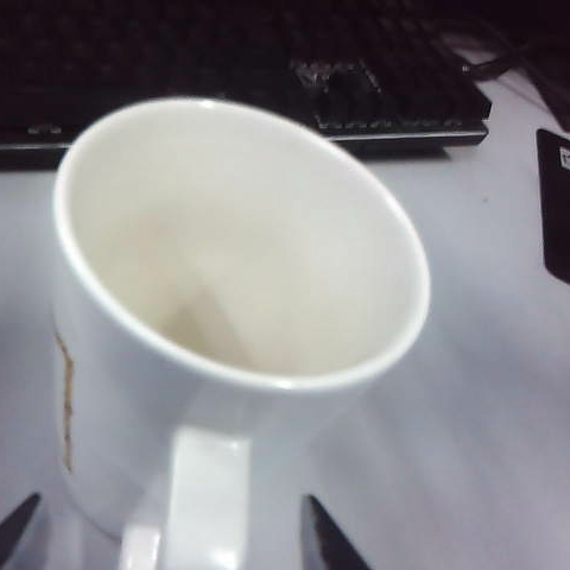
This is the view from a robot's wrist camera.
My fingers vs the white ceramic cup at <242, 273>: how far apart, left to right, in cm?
right 1.4 cm
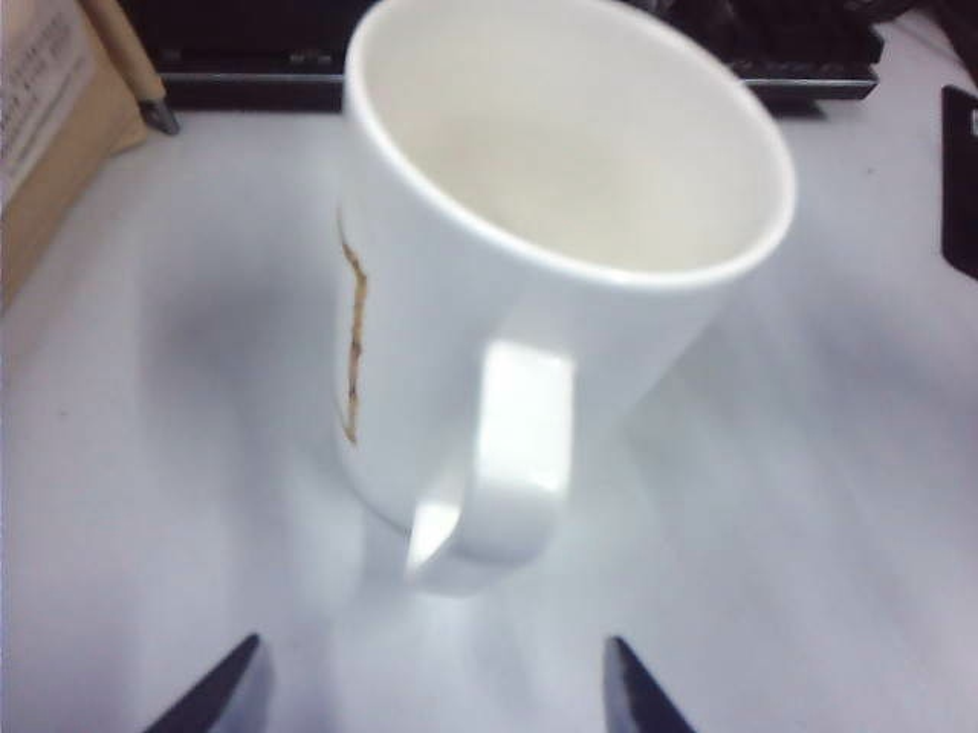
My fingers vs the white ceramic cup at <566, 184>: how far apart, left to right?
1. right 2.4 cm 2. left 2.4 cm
1
